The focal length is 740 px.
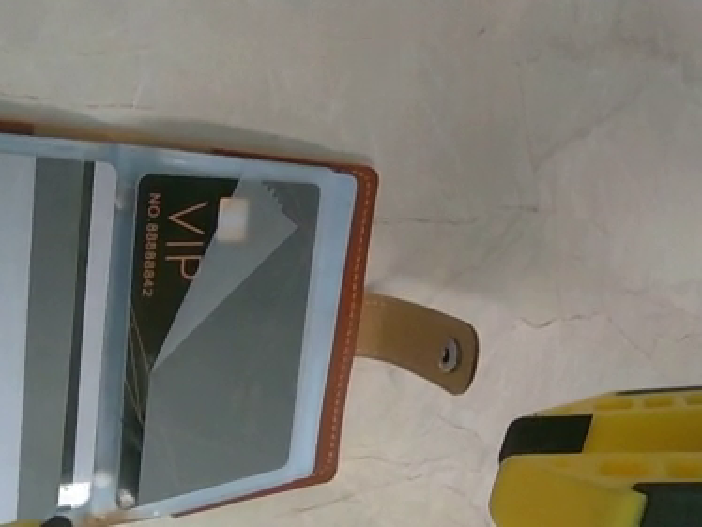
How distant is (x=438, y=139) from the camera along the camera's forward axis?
248mm

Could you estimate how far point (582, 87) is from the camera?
0.292 m

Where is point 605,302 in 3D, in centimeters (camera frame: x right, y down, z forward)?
(12.0, 1.9, 34.1)

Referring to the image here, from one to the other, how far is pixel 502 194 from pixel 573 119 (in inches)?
1.90

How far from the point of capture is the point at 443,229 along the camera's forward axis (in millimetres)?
259

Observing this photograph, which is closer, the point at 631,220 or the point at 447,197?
the point at 447,197

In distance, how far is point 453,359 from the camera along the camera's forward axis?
0.690ft

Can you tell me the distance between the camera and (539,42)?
0.269 metres

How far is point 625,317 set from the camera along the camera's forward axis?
14.03 inches

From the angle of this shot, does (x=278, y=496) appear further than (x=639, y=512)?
Yes

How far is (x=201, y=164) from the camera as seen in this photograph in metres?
0.184

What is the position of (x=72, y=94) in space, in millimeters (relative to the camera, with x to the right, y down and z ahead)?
(-63, -38, 172)

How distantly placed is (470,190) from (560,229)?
6.2cm

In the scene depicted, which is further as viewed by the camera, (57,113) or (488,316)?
(488,316)

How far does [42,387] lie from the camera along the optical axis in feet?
0.562

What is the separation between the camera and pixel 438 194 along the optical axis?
0.833 ft

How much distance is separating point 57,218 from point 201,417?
6.6 cm

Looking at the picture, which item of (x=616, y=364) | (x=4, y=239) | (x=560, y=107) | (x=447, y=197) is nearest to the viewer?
(x=4, y=239)

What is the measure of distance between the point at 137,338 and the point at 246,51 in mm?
79

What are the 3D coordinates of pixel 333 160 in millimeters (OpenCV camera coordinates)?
(-5, -31, 222)

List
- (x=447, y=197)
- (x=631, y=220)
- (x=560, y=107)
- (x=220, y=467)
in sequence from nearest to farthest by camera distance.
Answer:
(x=220, y=467) → (x=447, y=197) → (x=560, y=107) → (x=631, y=220)

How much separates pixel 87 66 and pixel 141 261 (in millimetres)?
46

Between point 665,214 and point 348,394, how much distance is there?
0.203m
